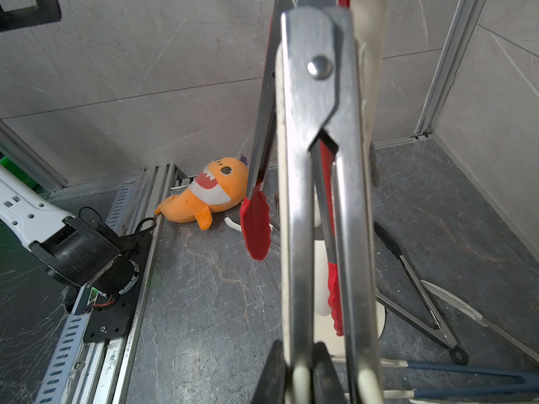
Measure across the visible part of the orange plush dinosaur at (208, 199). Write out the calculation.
Physical size: about 7.5 cm
Opposite edges: (193, 181), (218, 211)
Apparent size = sqrt((218 - 193)^2 + (211 - 181)^2) = 39 px
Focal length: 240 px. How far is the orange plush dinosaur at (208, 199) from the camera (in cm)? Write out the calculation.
Depth = focal length * physical size / apparent size = 240 * 7.5 / 39 = 46.2 cm
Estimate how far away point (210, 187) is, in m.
0.476
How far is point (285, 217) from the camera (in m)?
0.064
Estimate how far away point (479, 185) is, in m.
0.552
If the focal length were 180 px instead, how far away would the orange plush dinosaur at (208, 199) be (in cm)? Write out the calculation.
Depth = focal length * physical size / apparent size = 180 * 7.5 / 39 = 34.6 cm
